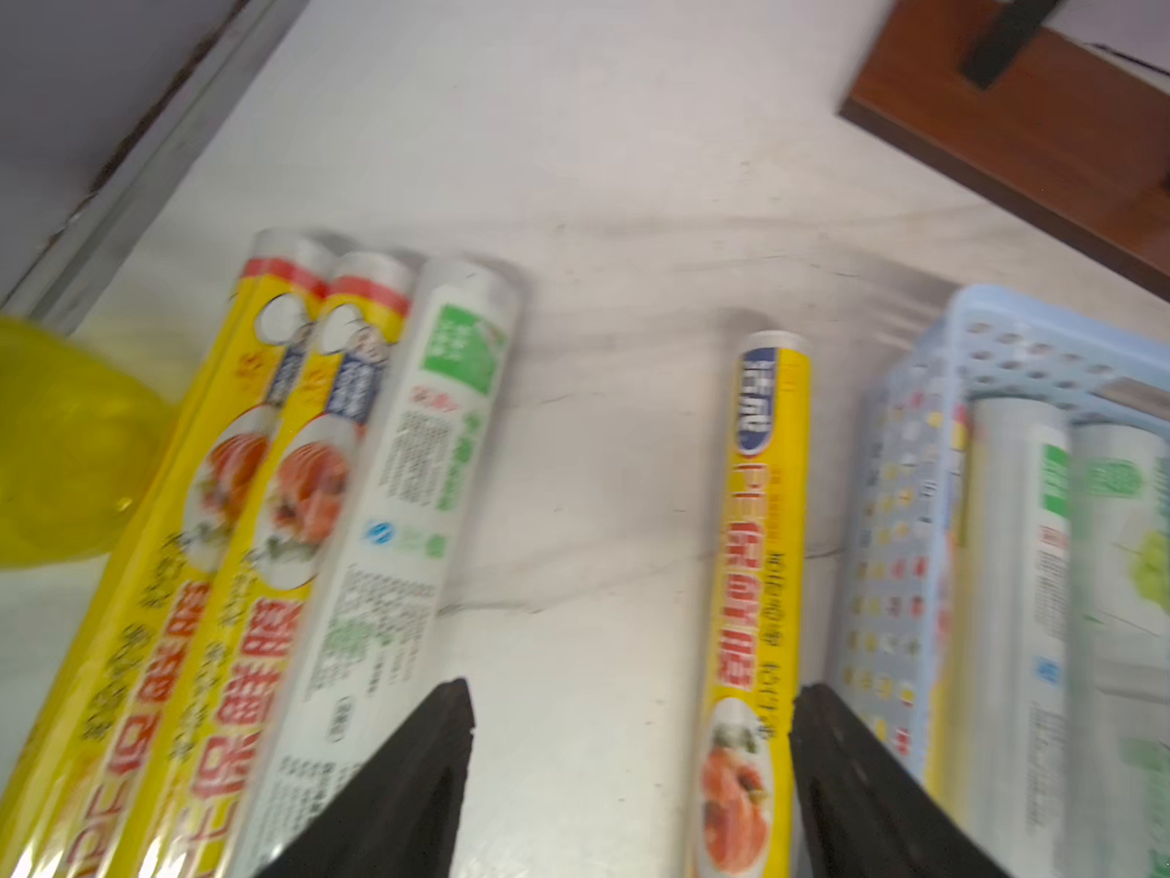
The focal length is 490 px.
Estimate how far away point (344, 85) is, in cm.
30.4
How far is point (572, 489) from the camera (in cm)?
25.5
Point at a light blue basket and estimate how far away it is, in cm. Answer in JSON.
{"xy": [1003, 345], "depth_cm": 22.3}
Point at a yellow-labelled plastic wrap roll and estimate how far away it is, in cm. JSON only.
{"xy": [740, 812], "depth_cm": 20.0}
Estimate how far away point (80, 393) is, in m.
0.189
